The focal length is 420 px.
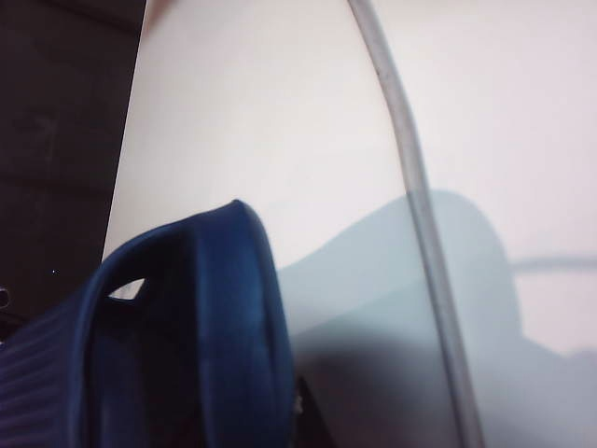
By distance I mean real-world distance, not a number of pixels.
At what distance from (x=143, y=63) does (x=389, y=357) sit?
76.9cm

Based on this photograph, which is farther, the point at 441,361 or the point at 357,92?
the point at 357,92

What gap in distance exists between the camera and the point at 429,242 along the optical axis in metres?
0.170

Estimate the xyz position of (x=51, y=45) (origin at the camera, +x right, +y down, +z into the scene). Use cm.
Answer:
(-140.7, -99.0, 237.2)

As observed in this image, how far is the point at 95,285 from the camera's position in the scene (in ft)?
0.377

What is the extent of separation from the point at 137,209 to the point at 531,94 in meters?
0.597

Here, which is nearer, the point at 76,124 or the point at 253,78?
the point at 253,78

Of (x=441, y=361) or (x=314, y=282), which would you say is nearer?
(x=441, y=361)

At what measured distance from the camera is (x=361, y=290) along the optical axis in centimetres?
20.1

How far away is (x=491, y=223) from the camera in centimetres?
15.0

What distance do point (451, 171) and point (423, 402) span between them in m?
0.090

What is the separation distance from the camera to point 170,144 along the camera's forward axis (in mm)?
541

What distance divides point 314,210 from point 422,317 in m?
0.096

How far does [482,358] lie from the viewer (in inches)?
5.70

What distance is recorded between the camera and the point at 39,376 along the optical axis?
10.9 centimetres

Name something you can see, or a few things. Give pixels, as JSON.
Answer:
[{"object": "slipper", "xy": [187, 327]}]

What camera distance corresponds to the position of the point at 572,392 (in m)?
0.120

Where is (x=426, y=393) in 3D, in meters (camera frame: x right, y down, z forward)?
(0.046, 0.065, 0.161)
